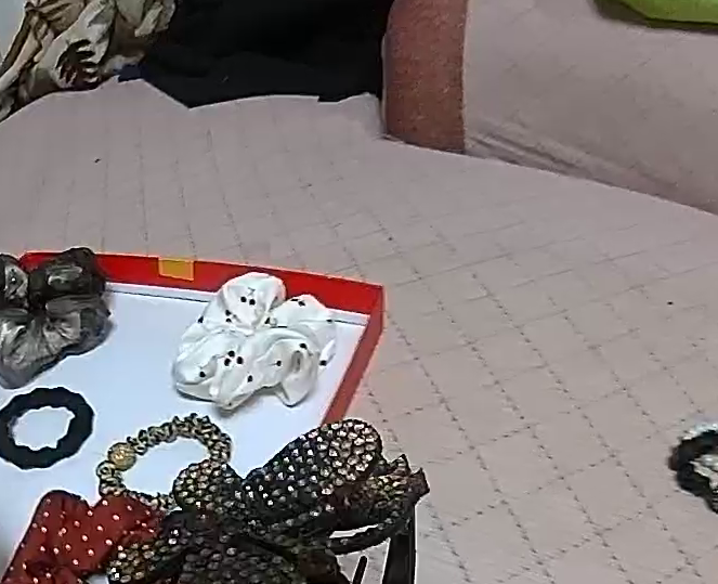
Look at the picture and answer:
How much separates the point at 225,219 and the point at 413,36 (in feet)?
0.936

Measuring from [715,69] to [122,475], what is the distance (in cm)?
56.9

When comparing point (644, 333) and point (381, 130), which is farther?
point (381, 130)

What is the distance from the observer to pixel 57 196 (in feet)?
1.926

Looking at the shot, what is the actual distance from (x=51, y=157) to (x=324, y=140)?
0.296 meters

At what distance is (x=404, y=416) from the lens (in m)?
0.332

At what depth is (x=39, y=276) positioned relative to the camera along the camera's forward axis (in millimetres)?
364

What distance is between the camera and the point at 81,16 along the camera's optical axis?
785 millimetres

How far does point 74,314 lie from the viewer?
36.1 cm

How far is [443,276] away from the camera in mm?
435

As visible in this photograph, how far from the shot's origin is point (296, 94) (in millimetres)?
724

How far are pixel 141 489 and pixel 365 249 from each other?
0.795 feet

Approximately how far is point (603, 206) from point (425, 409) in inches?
11.36

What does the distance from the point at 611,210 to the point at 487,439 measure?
287 mm

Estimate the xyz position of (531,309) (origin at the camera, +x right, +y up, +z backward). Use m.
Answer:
(0.106, -0.007, -0.404)

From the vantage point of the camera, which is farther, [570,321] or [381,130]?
[381,130]

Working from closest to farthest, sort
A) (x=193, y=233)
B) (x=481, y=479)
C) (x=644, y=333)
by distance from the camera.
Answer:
(x=481, y=479) < (x=644, y=333) < (x=193, y=233)

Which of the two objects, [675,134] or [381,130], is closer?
[675,134]

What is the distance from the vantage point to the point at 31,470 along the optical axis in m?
0.294

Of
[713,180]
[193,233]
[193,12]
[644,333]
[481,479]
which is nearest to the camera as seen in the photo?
[481,479]

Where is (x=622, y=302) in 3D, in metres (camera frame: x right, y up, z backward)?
(0.170, 0.000, -0.410)

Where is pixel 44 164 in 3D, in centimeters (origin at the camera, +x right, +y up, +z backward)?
(-33.0, 15.5, -66.0)

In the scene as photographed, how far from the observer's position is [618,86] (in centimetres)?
55.8
